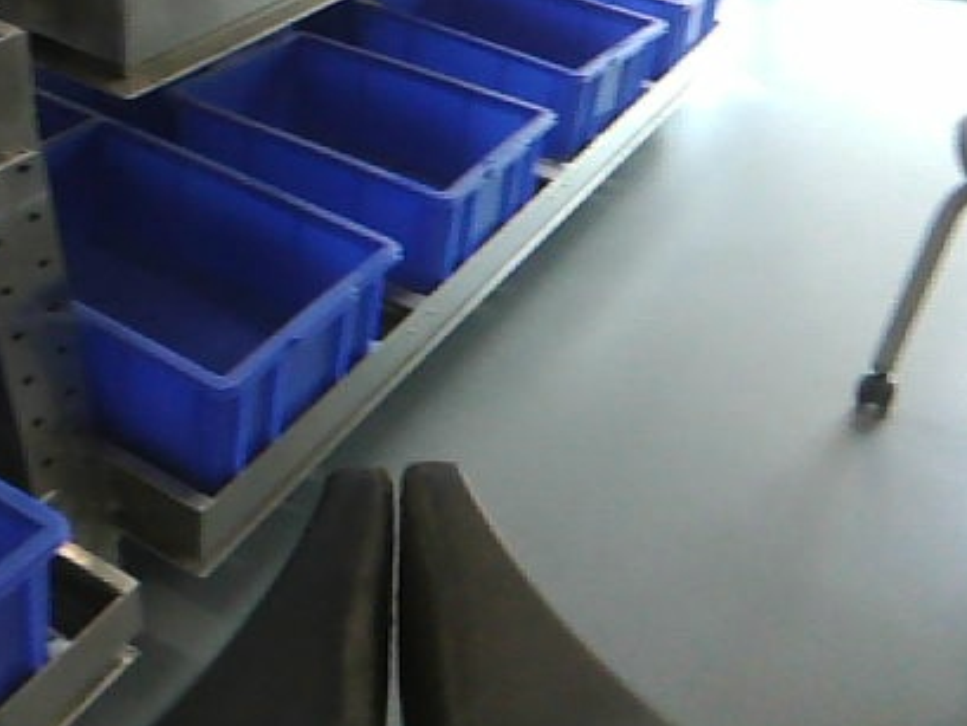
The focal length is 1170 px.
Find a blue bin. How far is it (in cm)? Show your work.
Pixel: (417, 154)
Edges: (179, 100), (513, 211)
Size in pixels = √((513 − 179)² + (211 − 100)²) = 352 px
True size ≈ 51.7 cm
Distance = focal length × true size ÷ size in pixels = 1170 × 51.7 ÷ 352 = 171.8 cm
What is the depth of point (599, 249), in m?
2.177
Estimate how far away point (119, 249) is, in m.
1.617
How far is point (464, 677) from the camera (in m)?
0.079
